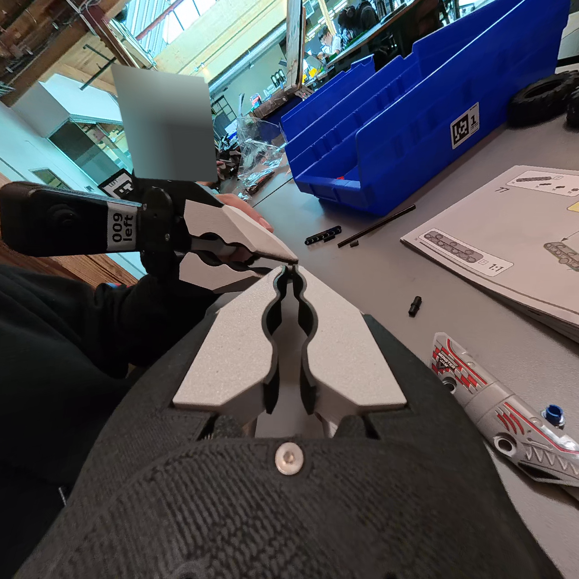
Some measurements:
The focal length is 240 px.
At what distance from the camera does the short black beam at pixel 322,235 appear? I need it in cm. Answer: 33.5 cm.
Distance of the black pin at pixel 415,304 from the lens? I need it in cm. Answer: 18.8 cm.
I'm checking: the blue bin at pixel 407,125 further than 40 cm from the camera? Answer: Nope.
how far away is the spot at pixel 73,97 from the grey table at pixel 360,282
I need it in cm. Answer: 586.1 cm.
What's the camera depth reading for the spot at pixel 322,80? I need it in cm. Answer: 351.9 cm.
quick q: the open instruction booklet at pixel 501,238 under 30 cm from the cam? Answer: Yep.
